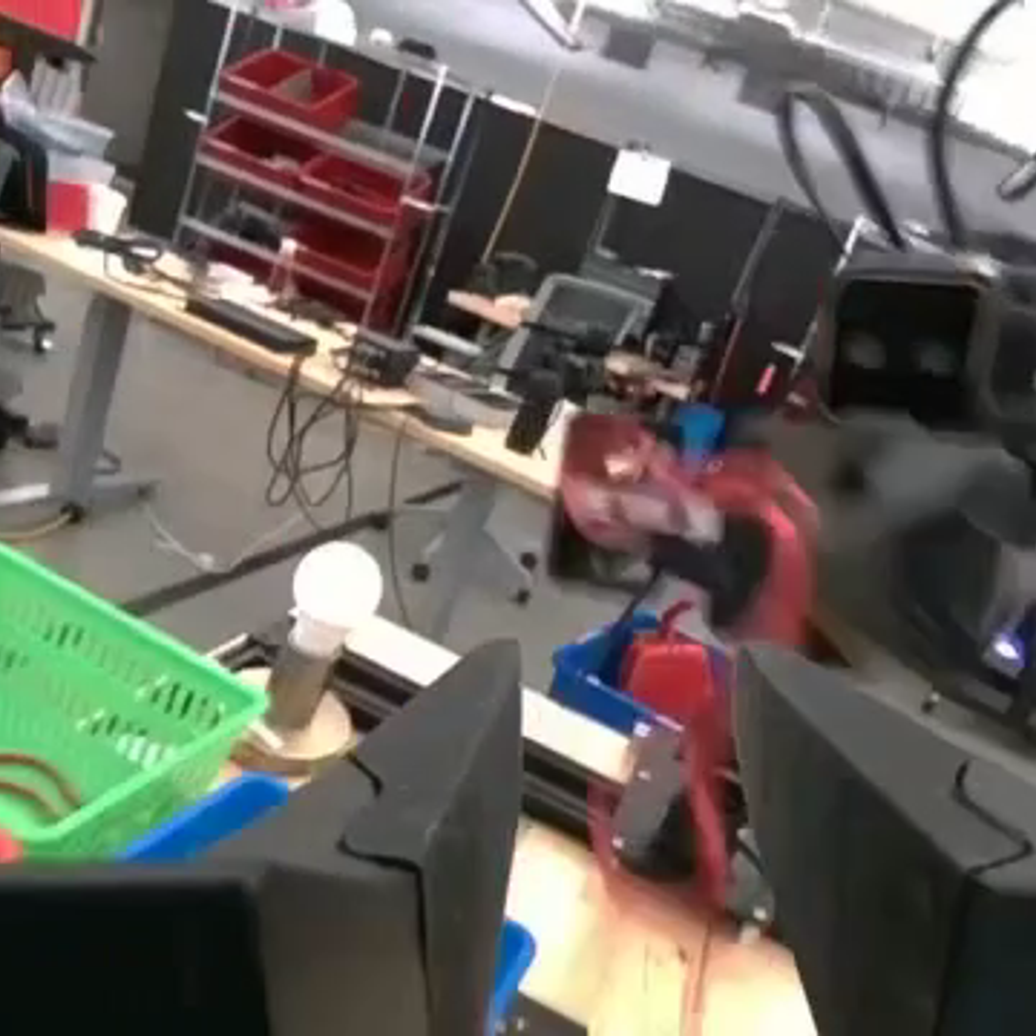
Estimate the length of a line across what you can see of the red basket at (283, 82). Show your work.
Physical size ≈ 63.3 cm
Edge pixels: (239, 63), (356, 112)
Size in the image = √((356 − 239)² + (112 − 63)²) = 127 px
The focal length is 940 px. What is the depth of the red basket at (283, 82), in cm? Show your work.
Depth = focal length × physical size ÷ size in the image = 940 × 63.3 ÷ 127 = 468.5 cm
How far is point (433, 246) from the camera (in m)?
4.79
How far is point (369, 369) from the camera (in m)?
2.11
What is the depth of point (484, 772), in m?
0.08
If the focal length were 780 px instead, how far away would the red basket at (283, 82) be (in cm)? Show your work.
Depth = focal length × physical size ÷ size in the image = 780 × 63.3 ÷ 127 = 388.8 cm
